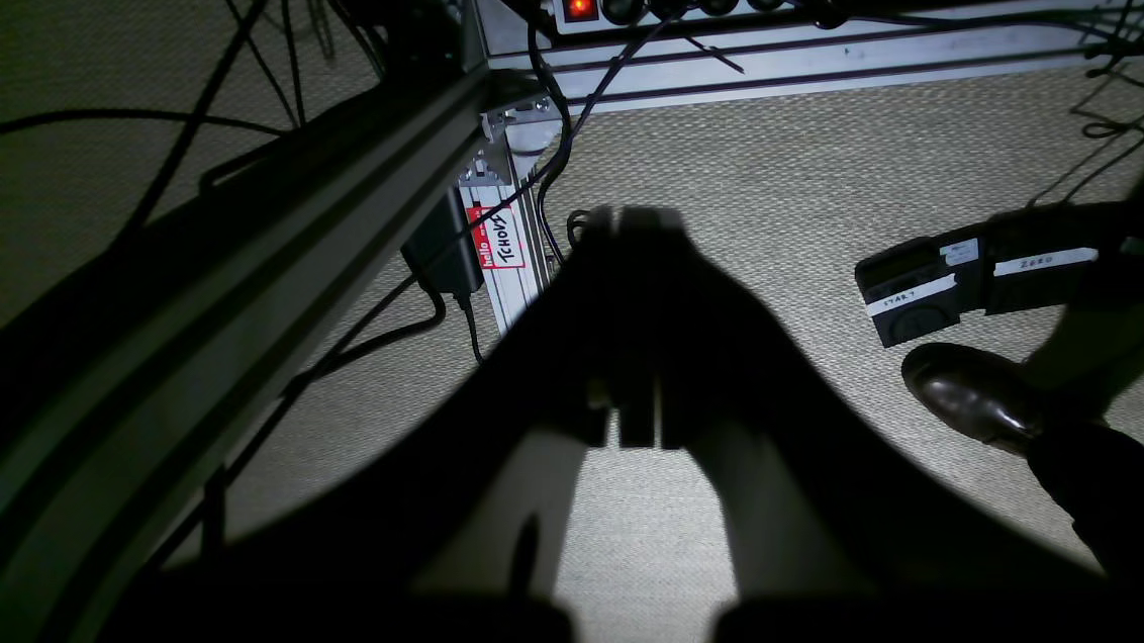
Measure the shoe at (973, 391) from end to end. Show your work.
Real size ≈ 19.3 cm
Endpoints: (903, 362), (1044, 421)
Size in pixels = √((1044 − 903)² + (421 − 362)²) = 153 px
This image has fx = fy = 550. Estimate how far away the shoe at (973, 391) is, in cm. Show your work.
Distance from the camera = focal length × real size / size in pixels = 550 × 19.3 / 153 = 69.4 cm
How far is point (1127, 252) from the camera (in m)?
0.62
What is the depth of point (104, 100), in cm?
68.5
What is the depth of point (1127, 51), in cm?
51.9
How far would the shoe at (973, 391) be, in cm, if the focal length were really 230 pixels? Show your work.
Distance from the camera = focal length × real size / size in pixels = 230 × 19.3 / 153 = 29.0 cm
